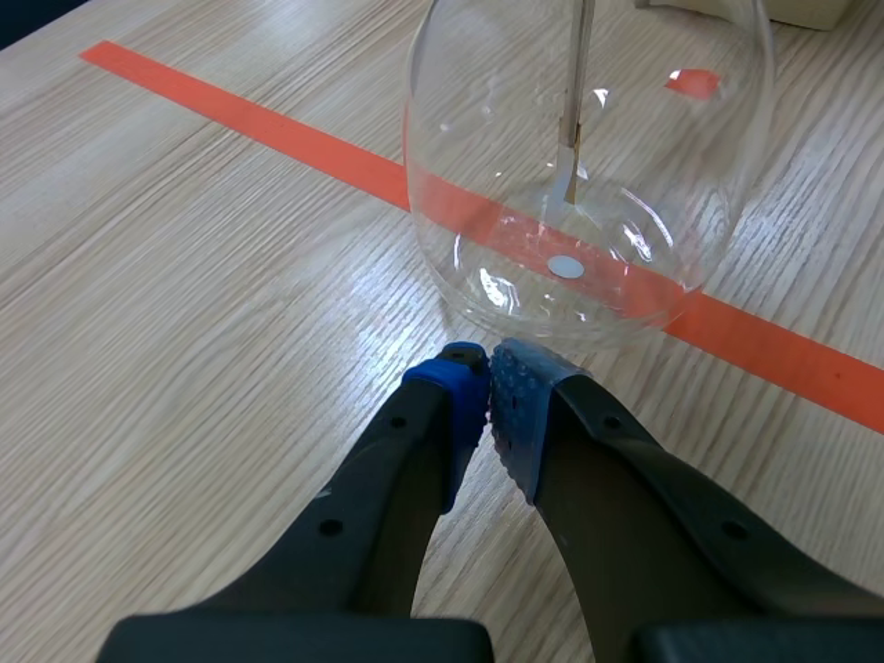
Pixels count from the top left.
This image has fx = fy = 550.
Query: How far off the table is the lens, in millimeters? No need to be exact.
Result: 146 mm
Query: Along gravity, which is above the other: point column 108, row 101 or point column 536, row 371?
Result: Point column 536, row 371
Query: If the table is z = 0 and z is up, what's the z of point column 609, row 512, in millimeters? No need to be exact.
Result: 56 mm
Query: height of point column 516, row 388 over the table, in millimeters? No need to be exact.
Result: 44 mm
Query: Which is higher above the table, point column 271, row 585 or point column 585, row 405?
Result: Point column 271, row 585
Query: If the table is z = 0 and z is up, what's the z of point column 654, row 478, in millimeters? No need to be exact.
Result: 68 mm
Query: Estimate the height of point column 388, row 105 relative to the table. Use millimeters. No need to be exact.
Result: 0 mm
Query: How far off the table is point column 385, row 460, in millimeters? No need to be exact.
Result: 70 mm
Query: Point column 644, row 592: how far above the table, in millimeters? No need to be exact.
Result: 58 mm
